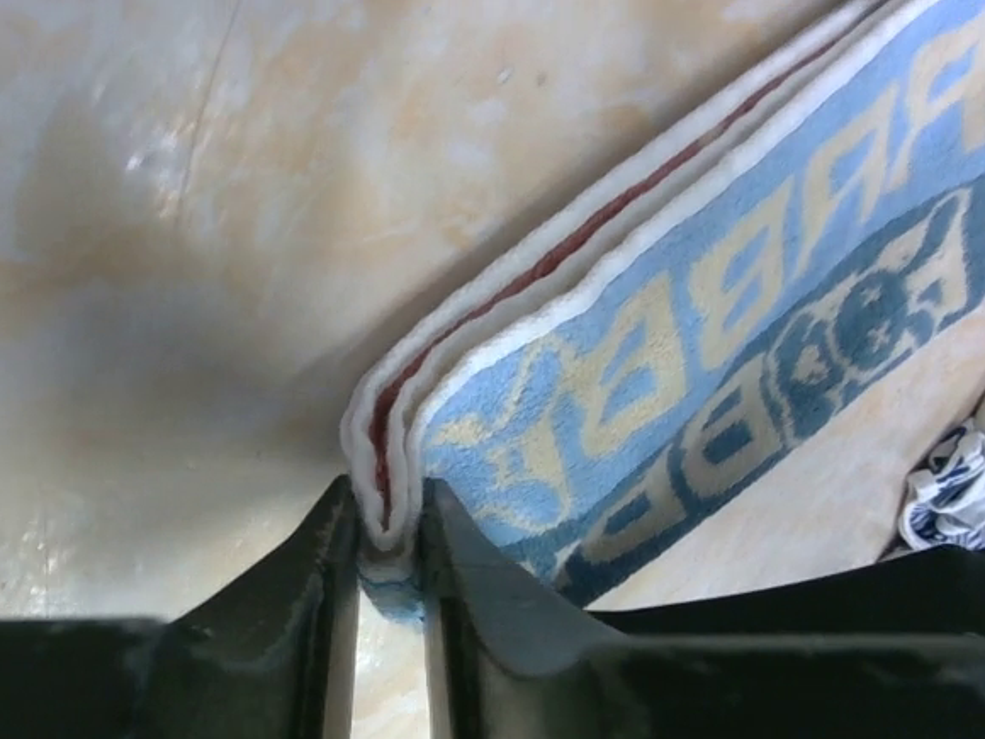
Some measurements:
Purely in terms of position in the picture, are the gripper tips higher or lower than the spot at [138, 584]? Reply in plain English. The gripper tips are higher in the picture.
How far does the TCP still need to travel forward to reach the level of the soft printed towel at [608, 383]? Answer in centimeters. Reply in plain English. In the pointing direction, the distance still to close between the jaws and the soft printed towel at [608, 383] is 3.0 centimeters.
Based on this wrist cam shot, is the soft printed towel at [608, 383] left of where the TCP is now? Nope.
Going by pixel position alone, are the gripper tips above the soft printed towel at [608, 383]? Nope.
